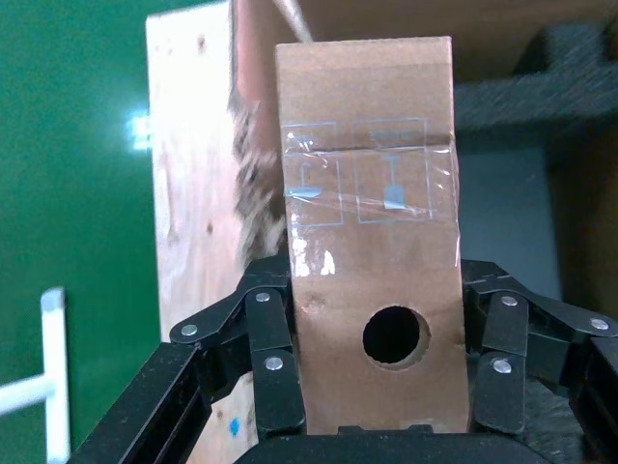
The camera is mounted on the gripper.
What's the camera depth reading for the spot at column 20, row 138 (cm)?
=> Approximately 125.7 centimetres
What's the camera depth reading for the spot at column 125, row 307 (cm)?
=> Approximately 115.7 centimetres
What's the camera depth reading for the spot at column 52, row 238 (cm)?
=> Approximately 121.6 centimetres
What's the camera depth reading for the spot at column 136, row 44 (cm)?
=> Approximately 119.7 centimetres
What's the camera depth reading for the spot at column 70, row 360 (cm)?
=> Approximately 118.3 centimetres
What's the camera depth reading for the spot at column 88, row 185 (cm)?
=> Approximately 120.0 centimetres
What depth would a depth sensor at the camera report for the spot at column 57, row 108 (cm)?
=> Approximately 123.7 centimetres
